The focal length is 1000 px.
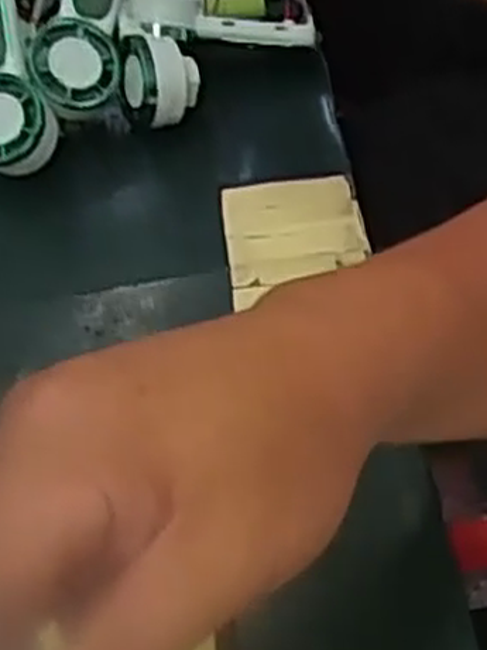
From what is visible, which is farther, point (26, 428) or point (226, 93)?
point (226, 93)

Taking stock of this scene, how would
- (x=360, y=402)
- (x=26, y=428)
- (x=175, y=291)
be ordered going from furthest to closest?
(x=175, y=291)
(x=360, y=402)
(x=26, y=428)

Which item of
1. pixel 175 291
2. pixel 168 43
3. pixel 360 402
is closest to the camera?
pixel 360 402

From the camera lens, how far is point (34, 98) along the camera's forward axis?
0.471 m

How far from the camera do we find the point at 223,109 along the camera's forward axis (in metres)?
0.506

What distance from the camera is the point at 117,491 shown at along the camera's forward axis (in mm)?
207

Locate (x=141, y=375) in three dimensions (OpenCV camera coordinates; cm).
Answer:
(-2.1, 1.1, 21.6)

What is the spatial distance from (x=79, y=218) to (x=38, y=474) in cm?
28.6

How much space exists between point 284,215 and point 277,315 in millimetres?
209

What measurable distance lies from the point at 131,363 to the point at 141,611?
0.053 metres

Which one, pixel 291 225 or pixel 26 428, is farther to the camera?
pixel 291 225

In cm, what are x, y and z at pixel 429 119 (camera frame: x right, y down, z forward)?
(13.0, -13.9, 71.4)

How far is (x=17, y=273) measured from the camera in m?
0.450

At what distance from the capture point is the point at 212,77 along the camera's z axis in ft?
1.681

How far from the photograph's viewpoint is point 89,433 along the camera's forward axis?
0.677ft

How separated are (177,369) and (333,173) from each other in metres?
0.265

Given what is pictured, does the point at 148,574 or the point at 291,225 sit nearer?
the point at 148,574

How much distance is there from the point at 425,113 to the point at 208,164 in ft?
0.882

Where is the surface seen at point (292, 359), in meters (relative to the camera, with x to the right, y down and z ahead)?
(0.012, 0.008, 0.233)

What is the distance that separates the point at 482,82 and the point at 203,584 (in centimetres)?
54.6

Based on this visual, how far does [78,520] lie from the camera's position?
20.4 centimetres

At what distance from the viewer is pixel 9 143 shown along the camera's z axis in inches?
18.37

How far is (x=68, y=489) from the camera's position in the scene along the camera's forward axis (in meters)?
0.204
